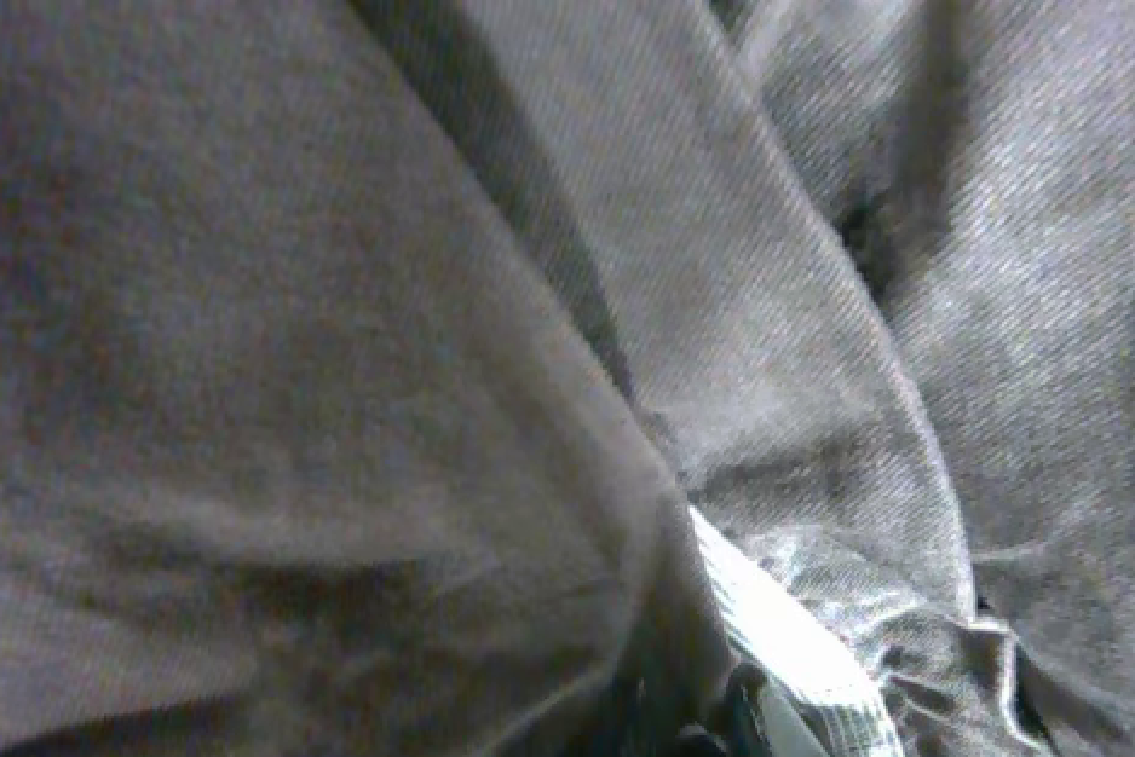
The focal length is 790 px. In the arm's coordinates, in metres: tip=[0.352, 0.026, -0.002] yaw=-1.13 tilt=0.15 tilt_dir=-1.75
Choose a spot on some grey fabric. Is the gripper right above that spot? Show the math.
Grey fabric: at (405, 363)
Where the gripper would land: (685, 721)
Error right in the picture: about -0.026 m
Error up in the picture: about 0.045 m
Picture right, in the arm's axes = (cos(yaw), sin(yaw)) = (cos(-1.13), sin(-1.13)) = (0.427, -0.904)
Picture up, in the arm's axes = (-sin(yaw), cos(yaw)) = (0.904, 0.427)
Move = error right * picture right + error up * picture up = -0.026 * (0.427, -0.904) + 0.045 * (0.904, 0.427) = (0.030, 0.043) m
Goal = tip + move = (0.352, 0.026) + (0.030, 0.043) = (0.382, 0.069) m
Length of the move = sqrt(0.030^2 + 0.043^2) = 0.052 m
Lined up (within 0.02 m)? 0.052 >= 0.02, so no
